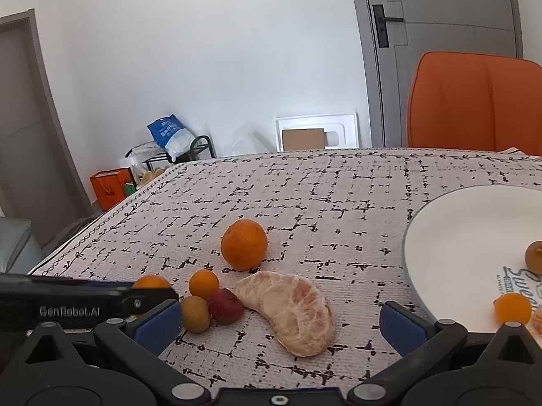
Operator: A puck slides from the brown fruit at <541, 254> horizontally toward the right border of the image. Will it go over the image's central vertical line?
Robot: No.
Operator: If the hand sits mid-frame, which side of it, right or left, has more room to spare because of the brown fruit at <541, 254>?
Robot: Left.
